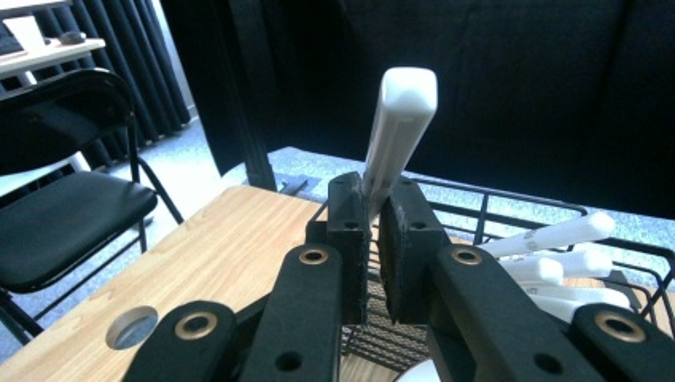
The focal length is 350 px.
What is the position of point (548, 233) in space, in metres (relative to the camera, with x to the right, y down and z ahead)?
(0.077, 0.015, 0.126)

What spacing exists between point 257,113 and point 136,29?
1.112 m

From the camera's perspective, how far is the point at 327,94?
1.345 meters

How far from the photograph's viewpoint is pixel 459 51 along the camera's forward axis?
102.7 centimetres

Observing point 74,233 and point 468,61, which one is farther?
point 468,61

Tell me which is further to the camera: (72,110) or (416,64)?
(416,64)

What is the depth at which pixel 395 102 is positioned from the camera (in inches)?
2.47

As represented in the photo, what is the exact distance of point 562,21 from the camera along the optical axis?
86.6 cm

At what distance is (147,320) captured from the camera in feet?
1.163

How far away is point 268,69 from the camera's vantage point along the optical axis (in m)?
1.379

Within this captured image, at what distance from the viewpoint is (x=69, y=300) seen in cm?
119.3

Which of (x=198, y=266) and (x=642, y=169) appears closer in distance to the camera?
(x=198, y=266)

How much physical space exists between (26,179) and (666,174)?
2.287 metres

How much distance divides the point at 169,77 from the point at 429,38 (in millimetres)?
1768

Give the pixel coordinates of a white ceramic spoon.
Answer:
[398, 126]

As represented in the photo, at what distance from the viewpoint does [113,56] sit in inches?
72.63

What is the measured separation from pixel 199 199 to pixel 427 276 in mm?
1697

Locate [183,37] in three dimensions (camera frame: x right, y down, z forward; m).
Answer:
(-0.511, -0.514, 1.143)
